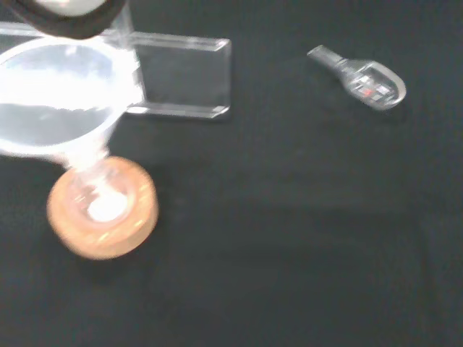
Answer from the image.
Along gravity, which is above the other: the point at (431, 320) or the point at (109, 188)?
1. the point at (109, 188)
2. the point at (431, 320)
1
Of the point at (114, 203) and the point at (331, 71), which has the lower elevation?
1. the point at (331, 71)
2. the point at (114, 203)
1
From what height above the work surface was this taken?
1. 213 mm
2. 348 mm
2
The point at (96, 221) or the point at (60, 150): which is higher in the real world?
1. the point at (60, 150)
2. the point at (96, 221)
1
